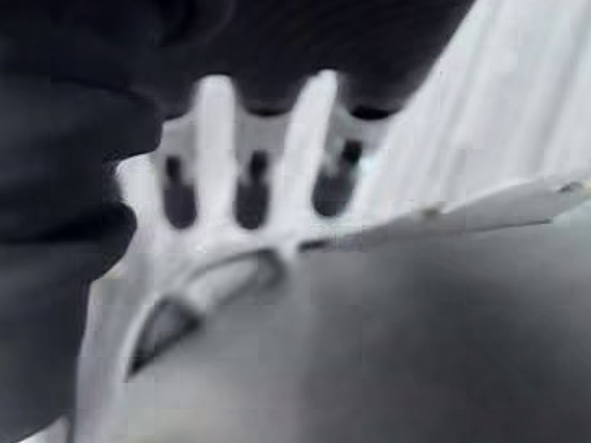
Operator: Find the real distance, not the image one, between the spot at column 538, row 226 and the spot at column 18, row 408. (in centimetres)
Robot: 9.4 cm
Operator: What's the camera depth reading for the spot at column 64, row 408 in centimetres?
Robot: 6.2 cm
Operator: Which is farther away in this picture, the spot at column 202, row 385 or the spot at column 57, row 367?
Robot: The spot at column 202, row 385
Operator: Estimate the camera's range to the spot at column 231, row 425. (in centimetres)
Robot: 7.2 cm
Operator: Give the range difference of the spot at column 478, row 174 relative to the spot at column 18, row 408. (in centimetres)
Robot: 57.3 cm
